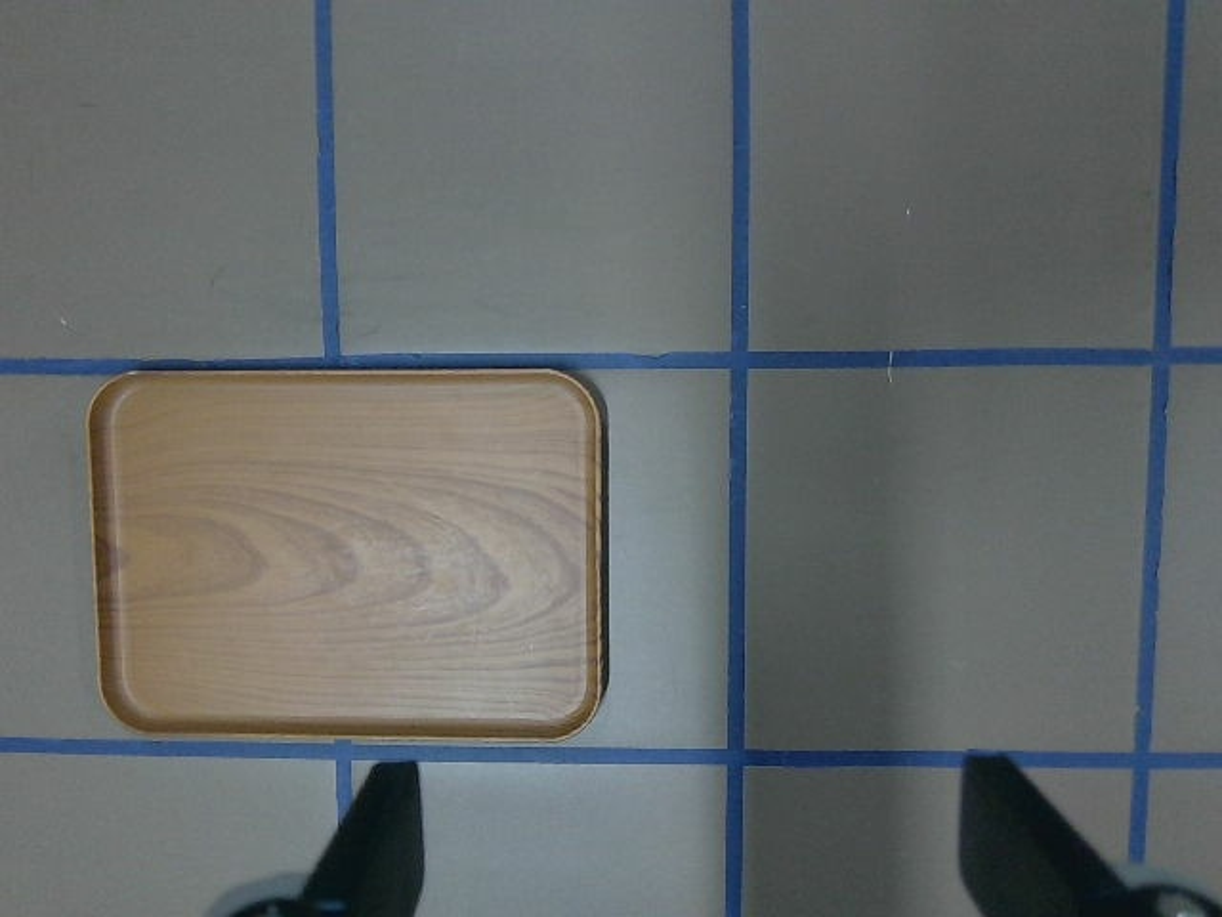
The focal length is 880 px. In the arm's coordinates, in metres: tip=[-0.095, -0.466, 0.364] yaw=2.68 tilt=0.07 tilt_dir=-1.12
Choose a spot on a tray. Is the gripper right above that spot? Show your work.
Tray: pixel (337, 553)
Where the gripper would land: (669, 516)
Offset right in the picture: about -0.201 m
Offset up in the picture: about -0.021 m
Picture right, in the arm's axes = (cos(yaw), sin(yaw)) = (cos(2.68), sin(2.68)) = (-0.895, 0.445)
Picture up, in the arm's axes = (-sin(yaw), cos(yaw)) = (-0.445, -0.895)
Move = offset right * picture right + offset up * picture up = -0.201 * (-0.895, 0.445) + (-0.021) * (-0.445, -0.895) = (0.189, -0.071) m
New position = tip + move = (-0.095, -0.466) + (0.189, -0.071) = (0.094, -0.537) m
Length of the move = sqrt(0.189^2 + (-0.071)^2) = 0.202 m
Lined up (within 0.02 m)? 0.202 >= 0.02, so no
